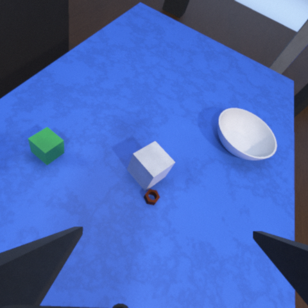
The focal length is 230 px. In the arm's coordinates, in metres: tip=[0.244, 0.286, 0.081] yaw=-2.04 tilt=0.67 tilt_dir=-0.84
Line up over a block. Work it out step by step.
Block: at (149, 165)
Spot straight below the gripper: (122, 269)
Offset right in the image ≈ 0.018 m
Offset up in the image ≈ 0.124 m
Image right, in the arm's axes = (cos(yaw), sin(yaw)) = (cos(-2.04), sin(-2.04)) = (-0.452, -0.892)
Image up, in the arm's axes = (-sin(yaw), cos(yaw)) = (0.892, -0.452)
Move = offset right × image right + offset up × image up = 0.018 × (-0.452, -0.892) + 0.124 × (0.892, -0.452) = (0.102, -0.072) m
Target = tip + move = (0.244, 0.286) + (0.102, -0.072) = (0.346, 0.214) m
Distance to move = √(0.102² + (-0.072)²) = 0.125 m
Lined up before moving (within 0.02 m)? 0.125 ≥ 0.02, so no
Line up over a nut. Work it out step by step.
Nut: at (152, 193)
Spot straight below the gripper: (122, 269)
Offset right in the image ≈ 0.034 m
Offset up in the image ≈ 0.101 m
Image right, in the arm's axes = (cos(yaw), sin(yaw)) = (cos(-2.04), sin(-2.04)) = (-0.452, -0.892)
Image up, in the arm's axes = (-sin(yaw), cos(yaw)) = (0.892, -0.452)
Move = offset right × image right + offset up × image up = 0.034 × (-0.452, -0.892) + 0.101 × (0.892, -0.452) = (0.075, -0.076) m
Target = tip + move = (0.244, 0.286) + (0.075, -0.076) = (0.319, 0.210) m
Distance to move = √(0.075² + (-0.076)²) = 0.107 m
Lined up before moving (within 0.02 m)? 0.107 ≥ 0.02, so no
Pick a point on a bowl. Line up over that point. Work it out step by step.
Bowl: at (246, 134)
Spot straight below the gripper: (122, 269)
Offset right in the image ≈ 0.228 m
Offset up in the image ≈ 0.259 m
Image right, in the arm's axes = (cos(yaw), sin(yaw)) = (cos(-2.04), sin(-2.04)) = (-0.452, -0.892)
Image up, in the arm's axes = (-sin(yaw), cos(yaw)) = (0.892, -0.452)
Move = offset right × image right + offset up × image up = 0.228 × (-0.452, -0.892) + 0.259 × (0.892, -0.452) = (0.128, -0.320) m
Target = tip + move = (0.244, 0.286) + (0.128, -0.320) = (0.372, -0.034) m
Distance to move = √(0.128² + (-0.320)²) = 0.345 m
Lined up before moving (within 0.02 m)? 0.345 ≥ 0.02, so no
